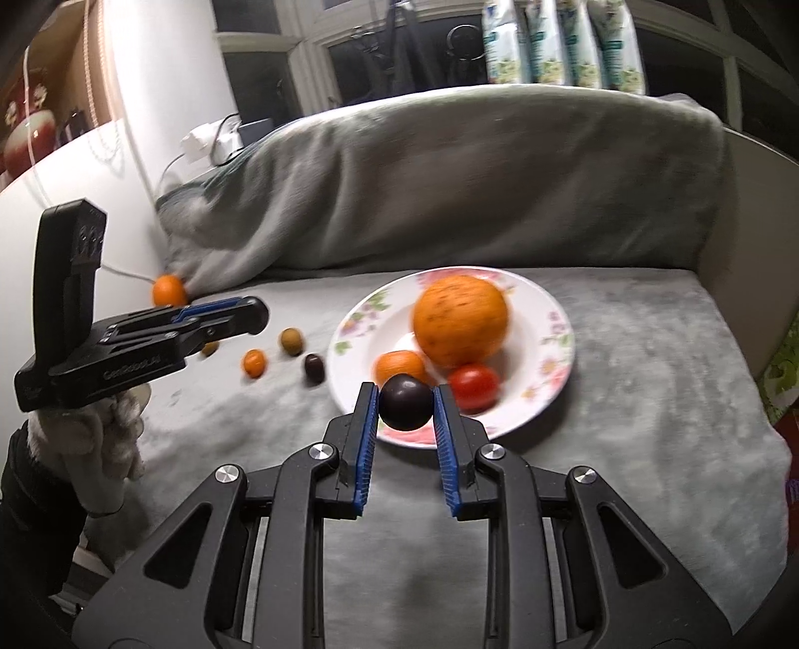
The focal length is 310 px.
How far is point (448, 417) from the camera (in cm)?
9.6
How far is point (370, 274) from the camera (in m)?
0.364
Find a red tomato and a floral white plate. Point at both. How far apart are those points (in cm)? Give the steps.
Red tomato: pixel (475, 384), depth ~ 18.1 cm
Floral white plate: pixel (534, 361), depth ~ 19.9 cm
Difference in the image plane ~ 4.8 cm
Depth difference = 19.9 - 18.1 = 1.8 cm
Total distance = sqrt(difference in the image plane**2 + depth difference**2) = sqrt(4.8**2 + 1.8**2) = 5.1 cm
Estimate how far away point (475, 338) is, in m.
0.187
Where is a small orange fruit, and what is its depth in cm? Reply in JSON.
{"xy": [168, 289], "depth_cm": 38.9}
